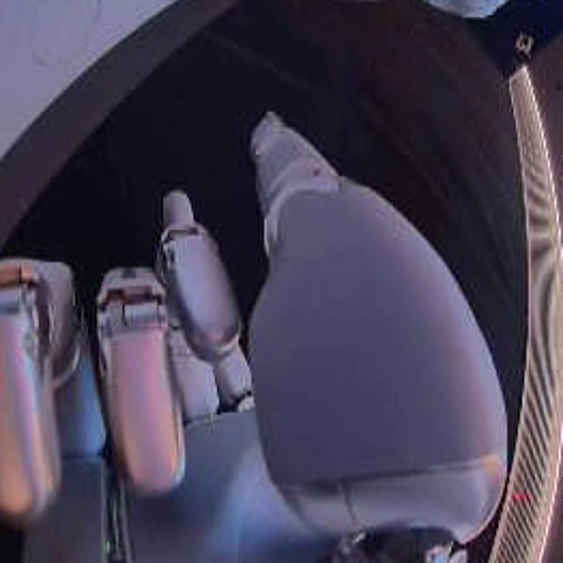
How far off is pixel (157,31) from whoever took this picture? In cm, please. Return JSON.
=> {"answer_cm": 25.8}
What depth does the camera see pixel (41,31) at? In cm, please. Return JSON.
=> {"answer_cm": 12.0}
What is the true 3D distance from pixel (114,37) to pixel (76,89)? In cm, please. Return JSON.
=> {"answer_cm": 5.3}
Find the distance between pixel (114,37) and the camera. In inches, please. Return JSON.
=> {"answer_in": 7.7}
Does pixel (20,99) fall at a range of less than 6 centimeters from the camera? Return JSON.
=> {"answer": false}
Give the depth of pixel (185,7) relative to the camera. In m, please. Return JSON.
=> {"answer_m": 0.277}
